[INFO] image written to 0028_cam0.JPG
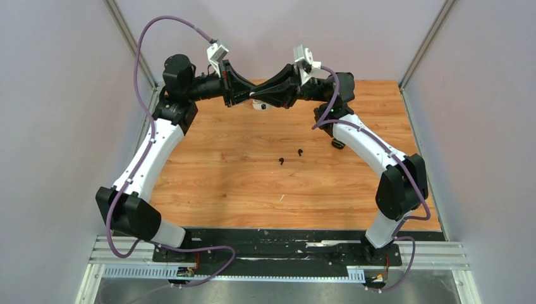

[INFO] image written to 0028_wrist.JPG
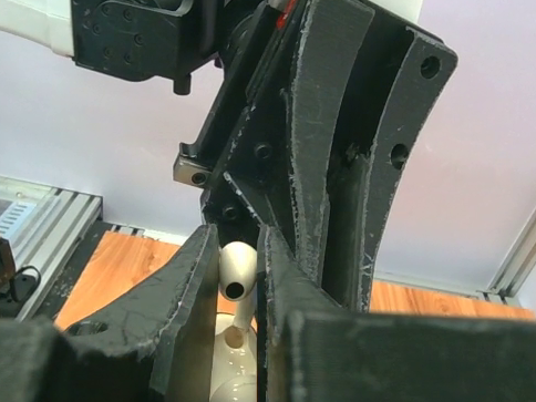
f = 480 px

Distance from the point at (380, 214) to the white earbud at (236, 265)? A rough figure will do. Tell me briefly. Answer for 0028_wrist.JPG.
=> It comes to 5cm.
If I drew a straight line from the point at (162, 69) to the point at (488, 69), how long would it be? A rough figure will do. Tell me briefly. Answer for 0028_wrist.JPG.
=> 55cm
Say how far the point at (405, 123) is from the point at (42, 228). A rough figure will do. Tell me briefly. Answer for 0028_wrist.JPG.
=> I'd say 71cm.
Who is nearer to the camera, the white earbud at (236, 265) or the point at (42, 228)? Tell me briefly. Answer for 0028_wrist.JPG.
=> It's the white earbud at (236, 265).
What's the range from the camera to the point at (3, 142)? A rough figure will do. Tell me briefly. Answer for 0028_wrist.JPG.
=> Around 78cm.
